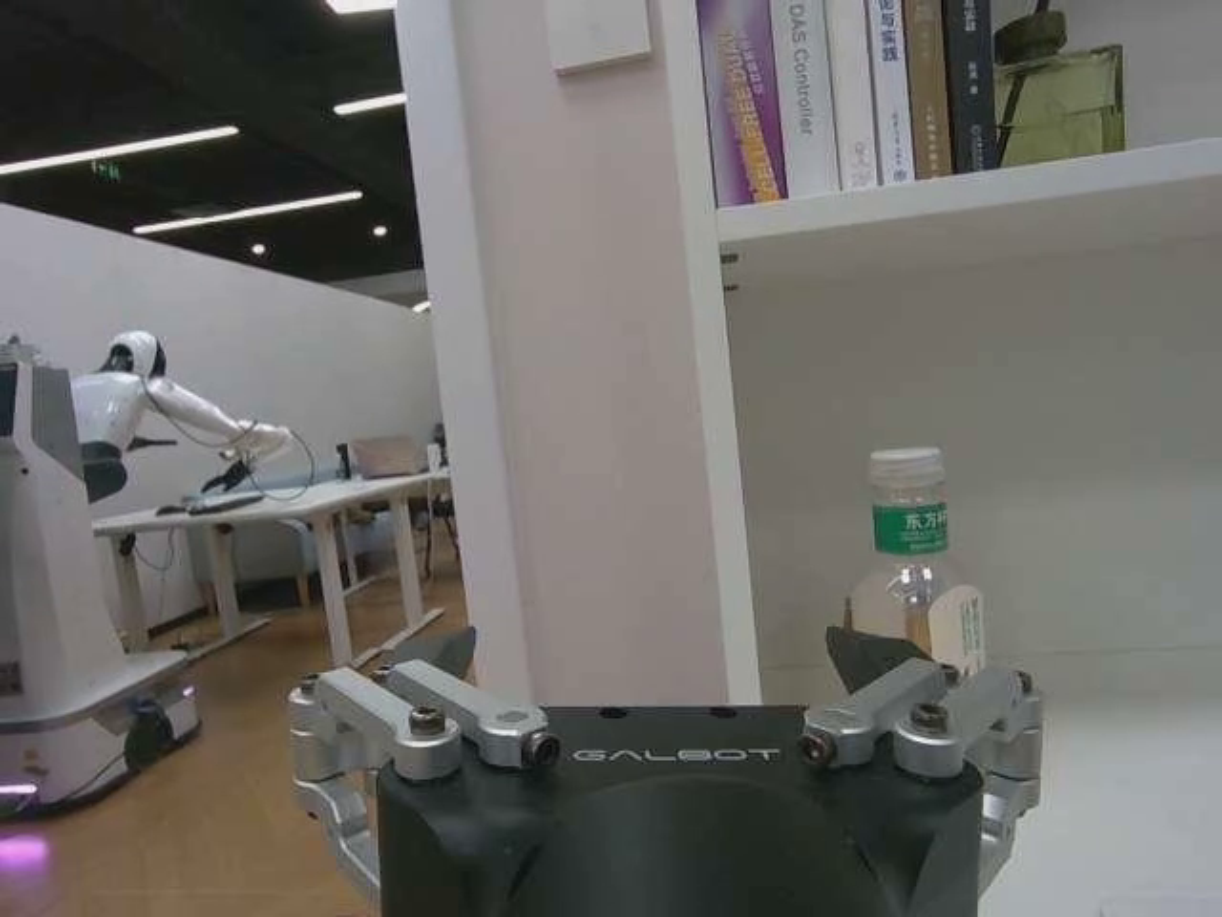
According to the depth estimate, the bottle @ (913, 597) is 16.3 inches from the camera.
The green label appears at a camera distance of 16.5 inches.
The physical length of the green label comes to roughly 1.5 inches.
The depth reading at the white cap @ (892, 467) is 16.6 inches.
